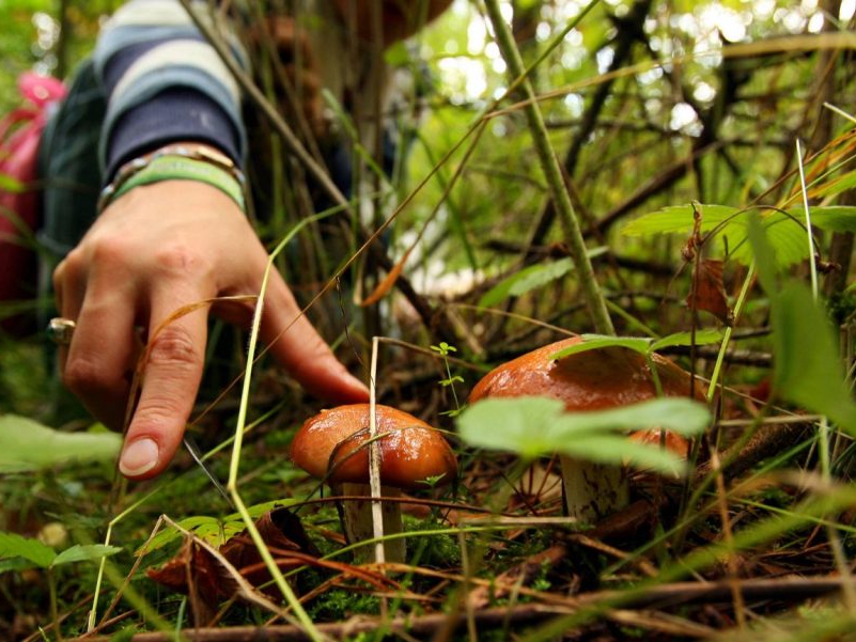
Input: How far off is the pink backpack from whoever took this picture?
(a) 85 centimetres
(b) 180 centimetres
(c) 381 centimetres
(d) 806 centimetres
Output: a
